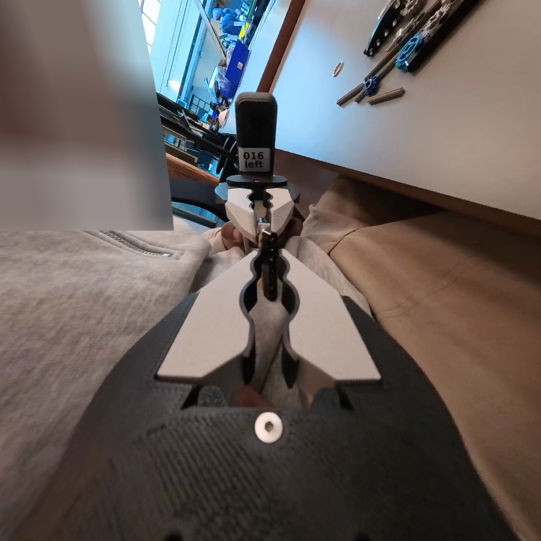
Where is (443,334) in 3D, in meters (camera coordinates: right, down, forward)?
(0.104, 0.039, 0.137)

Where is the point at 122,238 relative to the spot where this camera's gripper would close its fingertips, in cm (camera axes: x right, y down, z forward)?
(-12.3, -1.2, 3.5)

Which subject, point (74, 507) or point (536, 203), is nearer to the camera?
point (74, 507)

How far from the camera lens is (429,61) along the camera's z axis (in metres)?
0.159

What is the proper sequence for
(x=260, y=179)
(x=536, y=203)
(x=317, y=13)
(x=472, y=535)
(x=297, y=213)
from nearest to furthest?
(x=472, y=535) → (x=536, y=203) → (x=260, y=179) → (x=297, y=213) → (x=317, y=13)

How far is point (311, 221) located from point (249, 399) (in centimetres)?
24.3

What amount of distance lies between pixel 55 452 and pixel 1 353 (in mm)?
62

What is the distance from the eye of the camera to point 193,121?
4.794 feet

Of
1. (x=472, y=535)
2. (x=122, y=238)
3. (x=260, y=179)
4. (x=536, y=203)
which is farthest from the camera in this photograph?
(x=260, y=179)

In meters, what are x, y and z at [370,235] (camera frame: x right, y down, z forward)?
(0.090, -0.031, 0.202)

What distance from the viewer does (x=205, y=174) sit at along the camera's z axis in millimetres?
1818

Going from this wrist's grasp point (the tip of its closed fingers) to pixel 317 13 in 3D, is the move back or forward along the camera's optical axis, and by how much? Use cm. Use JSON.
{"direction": "forward", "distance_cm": 29.8}

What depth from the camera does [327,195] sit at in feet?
1.050

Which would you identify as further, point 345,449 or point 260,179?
point 260,179

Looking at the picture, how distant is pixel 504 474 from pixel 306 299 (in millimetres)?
127

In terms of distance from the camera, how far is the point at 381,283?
173 millimetres

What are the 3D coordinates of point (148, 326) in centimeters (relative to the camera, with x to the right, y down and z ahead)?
(-8.7, 4.0, 16.2)

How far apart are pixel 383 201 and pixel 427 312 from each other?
0.129 meters

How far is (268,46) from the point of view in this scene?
29.51 inches

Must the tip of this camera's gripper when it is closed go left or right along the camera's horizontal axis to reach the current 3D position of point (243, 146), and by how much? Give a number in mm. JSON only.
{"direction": "left", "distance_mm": 32}

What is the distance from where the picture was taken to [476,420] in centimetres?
11.7

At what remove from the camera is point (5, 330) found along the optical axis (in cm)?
13.4

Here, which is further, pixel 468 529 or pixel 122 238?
pixel 122 238

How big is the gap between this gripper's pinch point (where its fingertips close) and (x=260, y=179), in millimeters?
147

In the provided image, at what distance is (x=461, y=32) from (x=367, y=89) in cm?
7.1

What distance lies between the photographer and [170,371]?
0.214ft

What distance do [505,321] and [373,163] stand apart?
0.437 feet
